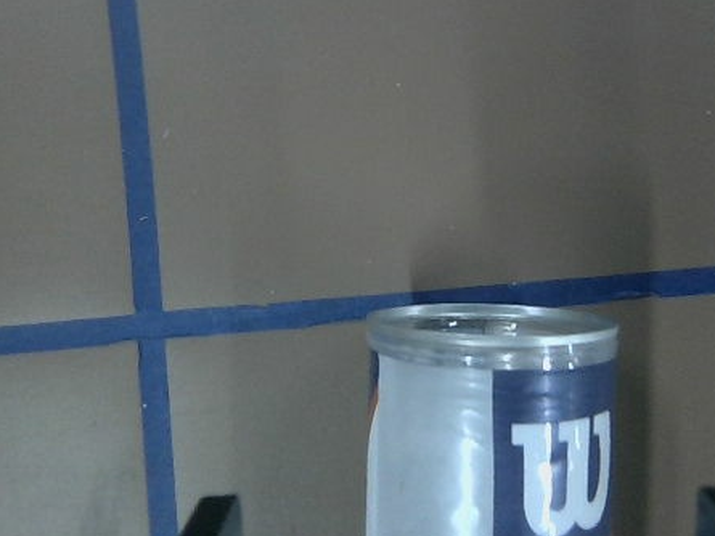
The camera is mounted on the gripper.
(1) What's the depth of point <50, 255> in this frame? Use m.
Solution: Looks like 0.271m.
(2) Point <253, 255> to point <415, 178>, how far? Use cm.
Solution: Around 6.4cm.
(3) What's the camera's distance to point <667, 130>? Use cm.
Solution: It's about 26.1cm away.
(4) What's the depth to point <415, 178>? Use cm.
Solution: It's about 26.5cm away.
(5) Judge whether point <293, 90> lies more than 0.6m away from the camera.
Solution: No
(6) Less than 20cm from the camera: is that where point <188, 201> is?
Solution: No
